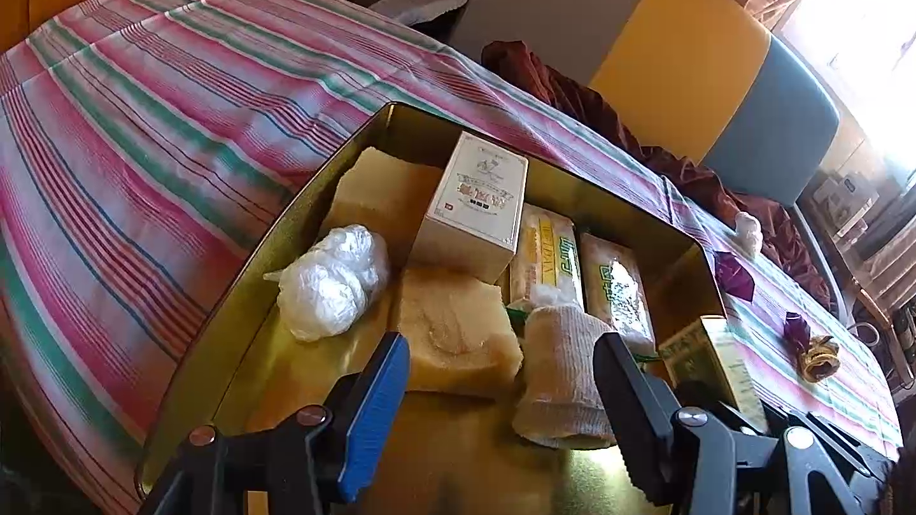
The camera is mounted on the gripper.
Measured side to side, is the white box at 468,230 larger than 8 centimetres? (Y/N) N
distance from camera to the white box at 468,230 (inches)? approximately 7.8 inches
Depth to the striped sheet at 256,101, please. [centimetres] approximately 26.3 centimetres
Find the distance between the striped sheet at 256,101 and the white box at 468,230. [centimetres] approximately 22.4 centimetres
